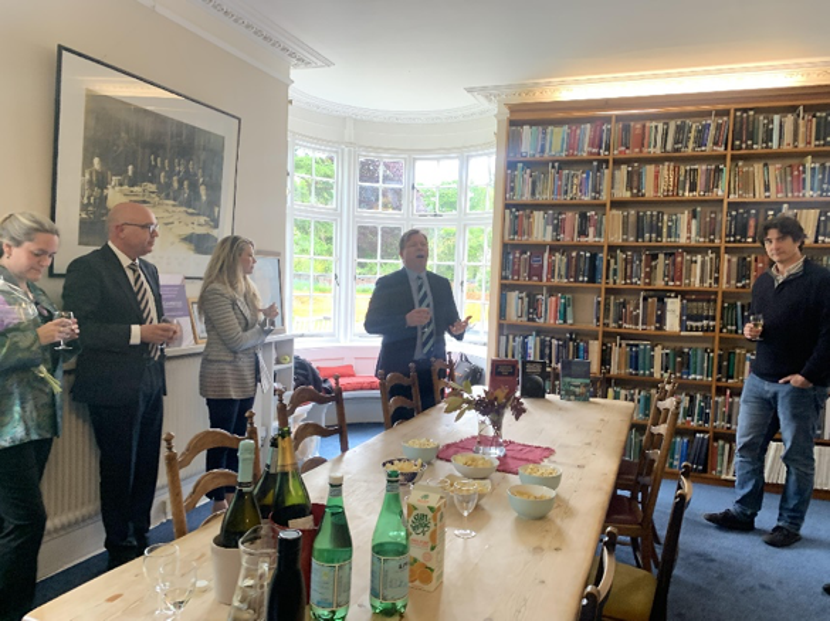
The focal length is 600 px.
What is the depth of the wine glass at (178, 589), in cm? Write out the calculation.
Endpoints: (195, 563), (168, 608)
Real size: about 9.1 cm
Apparent size = sqrt((195 - 168)^2 + (608 - 563)^2) = 52 px
Distance = focal length * real size / apparent size = 600 * 9.1 / 52 = 105.0 cm
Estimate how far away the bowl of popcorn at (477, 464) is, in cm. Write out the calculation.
Endpoints: (451, 460), (496, 469)
Real size: about 13.8 cm
Apparent size = sqrt((496 - 451)^2 + (469 - 460)^2) = 46 px
Distance = focal length * real size / apparent size = 600 * 13.8 / 46 = 180.0 cm
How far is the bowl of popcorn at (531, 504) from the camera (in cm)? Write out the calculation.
Endpoints: (507, 497), (556, 497)
Real size: about 12.2 cm
Apparent size = 556 - 507 = 49 px
Distance = focal length * real size / apparent size = 600 * 12.2 / 49 = 149.4 cm
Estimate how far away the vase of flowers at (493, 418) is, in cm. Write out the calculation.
Endpoints: (443, 410), (527, 410)
Real size: about 28.6 cm
Apparent size = 527 - 443 = 84 px
Distance = focal length * real size / apparent size = 600 * 28.6 / 84 = 204.3 cm
